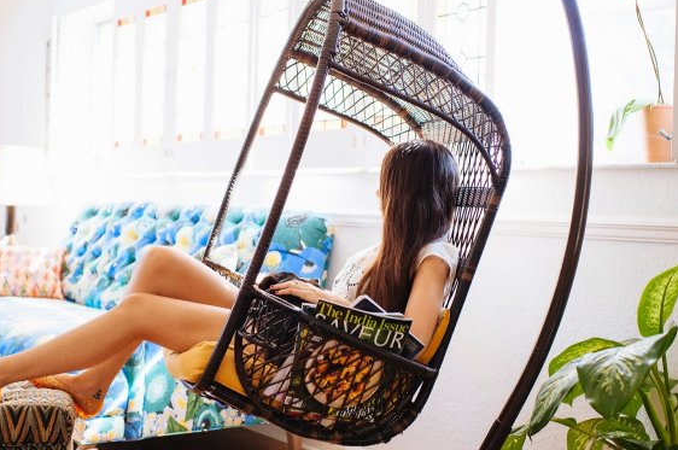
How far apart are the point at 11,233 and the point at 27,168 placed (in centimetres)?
87

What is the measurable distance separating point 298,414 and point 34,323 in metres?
1.77

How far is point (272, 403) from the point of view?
214 centimetres

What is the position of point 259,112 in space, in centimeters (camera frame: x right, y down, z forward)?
(-21, -30, 256)

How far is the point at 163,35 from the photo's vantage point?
4871 millimetres

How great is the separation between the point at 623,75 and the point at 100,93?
3.46 metres

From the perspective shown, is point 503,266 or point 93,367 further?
point 503,266

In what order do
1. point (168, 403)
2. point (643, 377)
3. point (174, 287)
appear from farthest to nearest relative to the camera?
point (168, 403)
point (174, 287)
point (643, 377)

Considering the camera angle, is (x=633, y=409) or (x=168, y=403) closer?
(x=633, y=409)

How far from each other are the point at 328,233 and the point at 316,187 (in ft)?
0.94

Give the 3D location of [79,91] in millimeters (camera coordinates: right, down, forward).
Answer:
(-1569, -809, 5734)

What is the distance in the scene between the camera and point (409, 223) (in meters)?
2.42

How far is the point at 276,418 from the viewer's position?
7.08 feet

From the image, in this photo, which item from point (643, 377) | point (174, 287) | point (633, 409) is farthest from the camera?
point (174, 287)

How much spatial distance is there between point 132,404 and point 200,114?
184 centimetres

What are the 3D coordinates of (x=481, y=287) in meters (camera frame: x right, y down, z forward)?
(0.46, 0.20, 3.10)

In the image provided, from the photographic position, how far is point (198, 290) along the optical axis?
2.73 metres

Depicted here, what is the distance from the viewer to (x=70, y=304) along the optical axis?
14.4 feet

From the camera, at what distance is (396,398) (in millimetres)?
2234

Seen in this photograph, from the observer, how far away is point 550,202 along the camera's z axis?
2923 millimetres

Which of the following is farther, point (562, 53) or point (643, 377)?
point (562, 53)

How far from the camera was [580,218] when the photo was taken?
7.57 ft

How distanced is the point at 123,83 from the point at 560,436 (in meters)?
3.39
